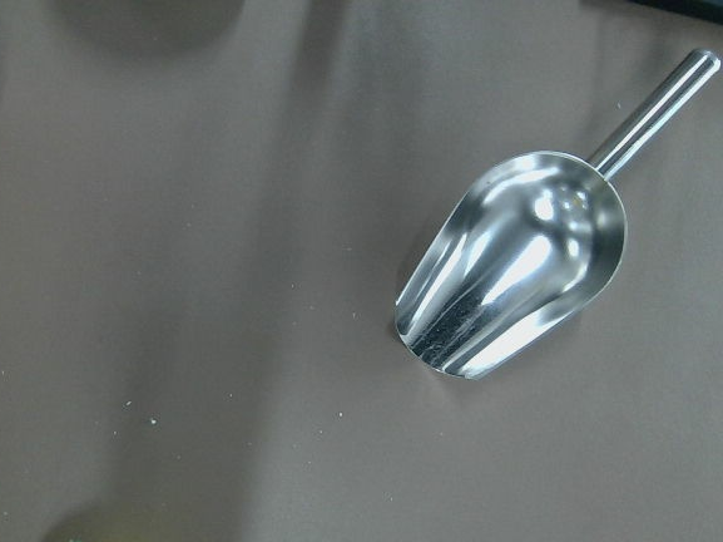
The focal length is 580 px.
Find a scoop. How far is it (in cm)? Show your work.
Pixel: (526, 250)
Opposite edges: (529, 153), (612, 276)
Size in pixels = √((612 - 529)² + (276 - 153)²) = 148 px
Actual size ≈ 8.7 cm
Depth = focal length × actual size / size in pixels = 580 × 8.7 / 148 = 34.1 cm
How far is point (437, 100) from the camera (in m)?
0.380
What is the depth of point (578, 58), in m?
0.383
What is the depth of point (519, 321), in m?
0.348
